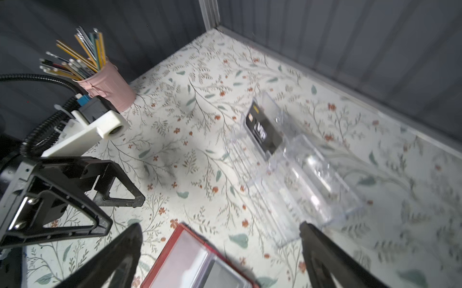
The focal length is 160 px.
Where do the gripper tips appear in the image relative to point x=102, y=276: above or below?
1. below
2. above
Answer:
2
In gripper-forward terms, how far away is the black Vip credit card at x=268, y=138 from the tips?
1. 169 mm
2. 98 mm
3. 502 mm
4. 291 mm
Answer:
1
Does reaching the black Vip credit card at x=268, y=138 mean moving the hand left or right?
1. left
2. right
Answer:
2
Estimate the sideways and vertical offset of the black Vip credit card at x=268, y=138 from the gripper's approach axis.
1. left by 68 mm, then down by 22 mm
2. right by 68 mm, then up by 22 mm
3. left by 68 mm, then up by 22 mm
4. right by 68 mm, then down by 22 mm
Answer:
4
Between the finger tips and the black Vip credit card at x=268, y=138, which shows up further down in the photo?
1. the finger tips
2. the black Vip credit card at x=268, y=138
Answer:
1
